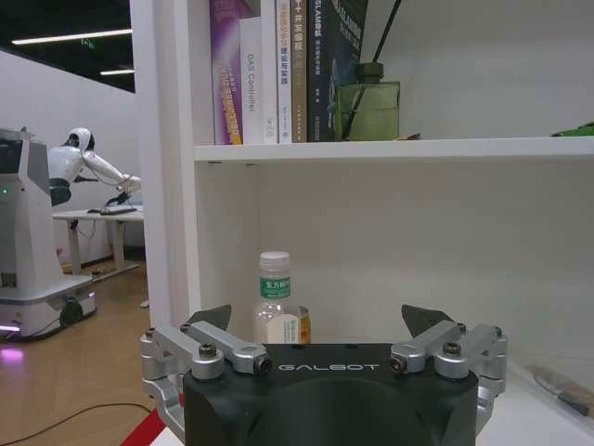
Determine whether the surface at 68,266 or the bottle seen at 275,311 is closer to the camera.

bottle seen at 275,311

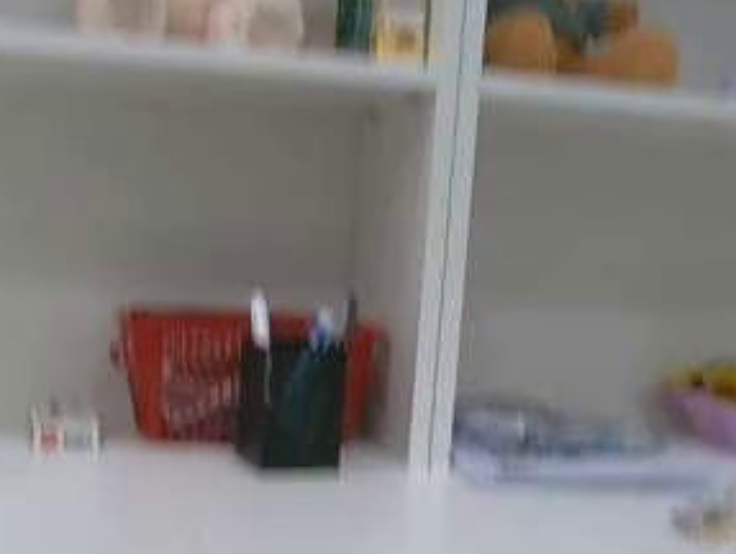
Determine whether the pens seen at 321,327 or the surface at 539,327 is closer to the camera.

pens seen at 321,327

